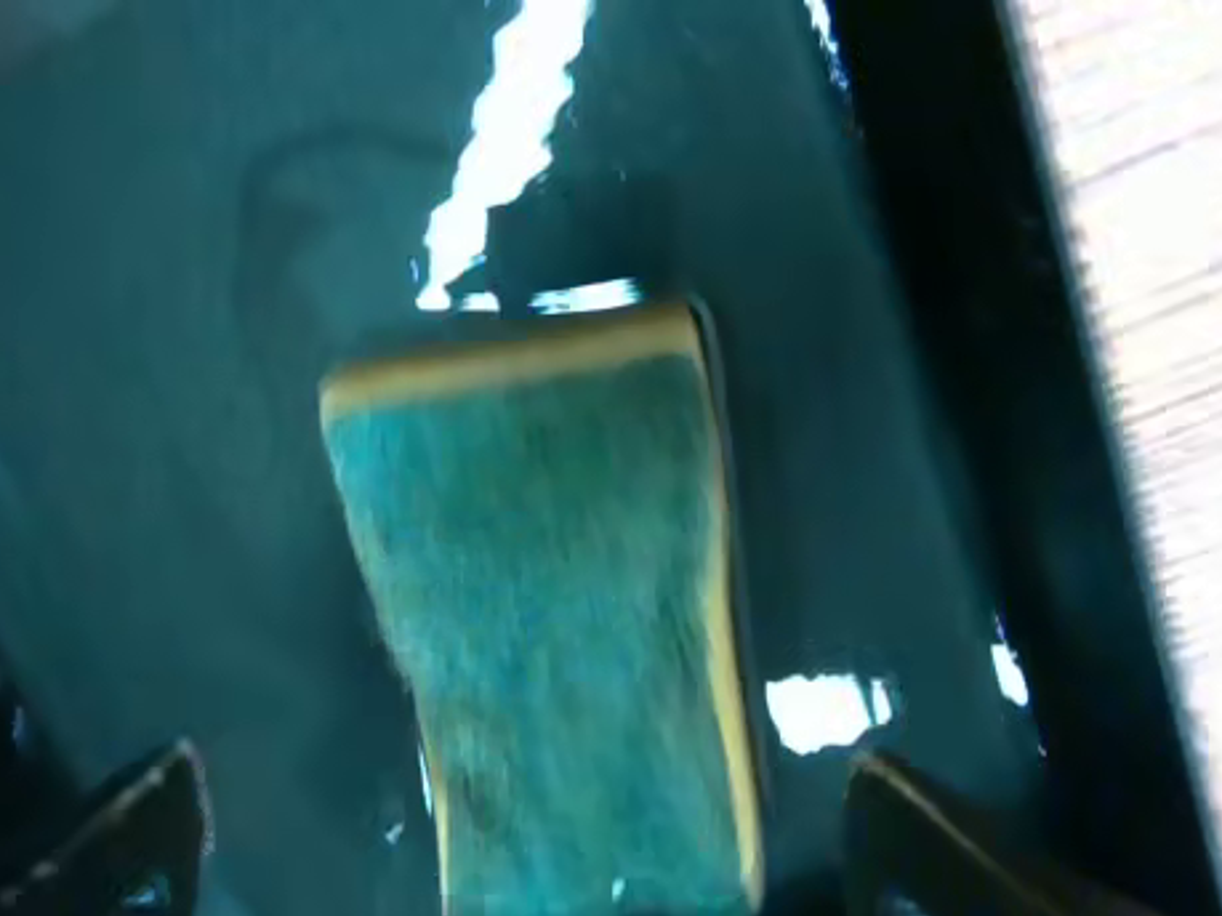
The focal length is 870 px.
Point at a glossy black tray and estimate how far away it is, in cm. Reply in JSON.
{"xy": [67, 243], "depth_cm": 14.4}
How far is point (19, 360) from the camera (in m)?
0.149
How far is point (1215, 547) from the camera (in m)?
0.146
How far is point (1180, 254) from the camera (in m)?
0.135
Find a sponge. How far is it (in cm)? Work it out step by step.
Pixel: (523, 451)
Opposite edges: (409, 678), (730, 613)
Size in pixels = √((730 − 409)² + (678 − 613)²) = 328 px
Actual size ≈ 4.8 cm
Depth = focal length × actual size ÷ size in pixels = 870 × 4.8 ÷ 328 = 12.7 cm
